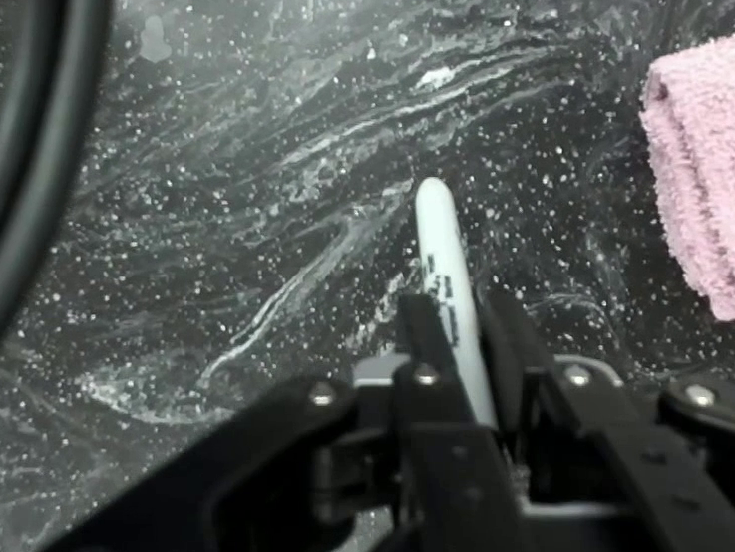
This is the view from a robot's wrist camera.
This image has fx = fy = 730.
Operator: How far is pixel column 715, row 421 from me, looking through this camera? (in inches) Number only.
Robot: 4.7
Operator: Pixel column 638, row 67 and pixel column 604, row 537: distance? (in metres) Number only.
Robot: 0.180
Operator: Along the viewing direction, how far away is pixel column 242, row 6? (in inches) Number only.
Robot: 10.0
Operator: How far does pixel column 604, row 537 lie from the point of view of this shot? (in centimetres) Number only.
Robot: 9.4
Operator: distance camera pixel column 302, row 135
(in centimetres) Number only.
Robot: 25.3
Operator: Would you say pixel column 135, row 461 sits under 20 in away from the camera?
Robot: Yes
